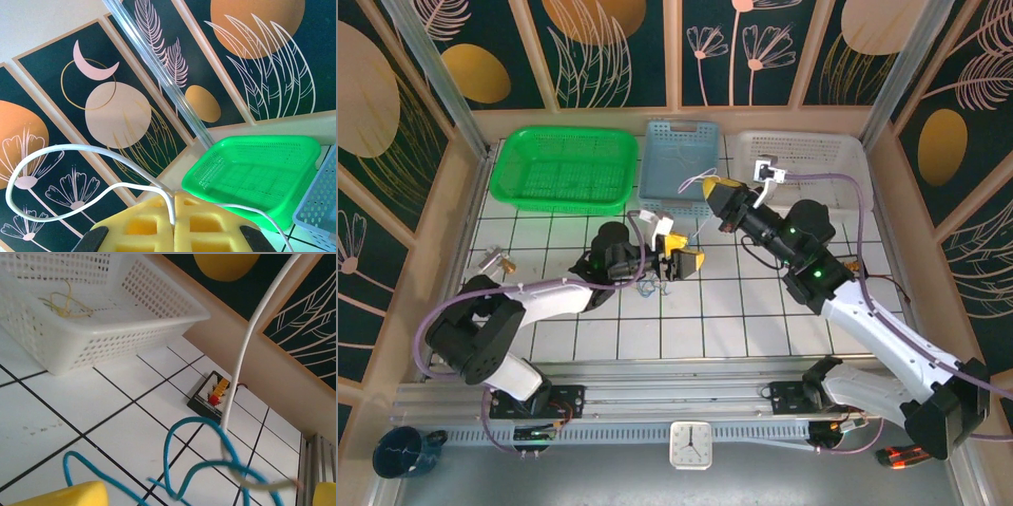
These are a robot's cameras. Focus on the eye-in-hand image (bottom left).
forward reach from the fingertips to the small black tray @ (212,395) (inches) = 13.8
